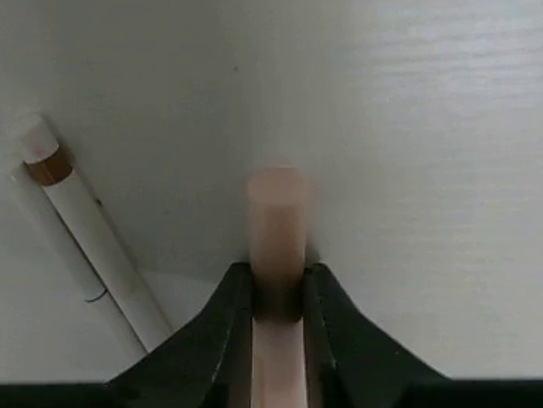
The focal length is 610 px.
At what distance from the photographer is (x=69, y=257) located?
0.144 metres

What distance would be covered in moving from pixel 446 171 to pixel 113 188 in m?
0.073

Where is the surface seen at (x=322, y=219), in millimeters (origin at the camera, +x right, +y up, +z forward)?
(12, -3, 138)

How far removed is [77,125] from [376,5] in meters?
0.063

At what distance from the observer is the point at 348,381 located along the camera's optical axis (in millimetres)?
75

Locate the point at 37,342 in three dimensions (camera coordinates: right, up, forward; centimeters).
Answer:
(-6.2, -3.7, 16.3)

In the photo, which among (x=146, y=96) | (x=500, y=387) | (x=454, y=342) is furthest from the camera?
(x=454, y=342)

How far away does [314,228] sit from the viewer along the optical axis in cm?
14.0

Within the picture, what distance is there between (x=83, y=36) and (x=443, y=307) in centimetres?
10.8

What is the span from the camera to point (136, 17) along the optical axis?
0.109m

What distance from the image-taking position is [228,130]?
0.124 meters

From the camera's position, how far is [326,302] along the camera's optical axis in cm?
11.1

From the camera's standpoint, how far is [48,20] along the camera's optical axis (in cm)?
10.9

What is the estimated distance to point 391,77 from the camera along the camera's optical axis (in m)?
0.117

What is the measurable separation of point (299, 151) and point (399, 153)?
0.021 metres

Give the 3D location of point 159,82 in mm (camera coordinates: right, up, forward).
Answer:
(-22, 24, 117)

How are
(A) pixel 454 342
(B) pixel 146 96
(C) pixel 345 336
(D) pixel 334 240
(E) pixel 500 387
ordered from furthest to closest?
(A) pixel 454 342 > (D) pixel 334 240 > (B) pixel 146 96 > (C) pixel 345 336 > (E) pixel 500 387

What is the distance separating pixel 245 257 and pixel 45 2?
71 millimetres

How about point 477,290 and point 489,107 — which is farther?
point 477,290

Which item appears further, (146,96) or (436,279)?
(436,279)

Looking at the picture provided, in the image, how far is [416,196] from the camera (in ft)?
0.443

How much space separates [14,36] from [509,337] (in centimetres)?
14.2

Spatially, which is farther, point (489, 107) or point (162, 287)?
point (162, 287)
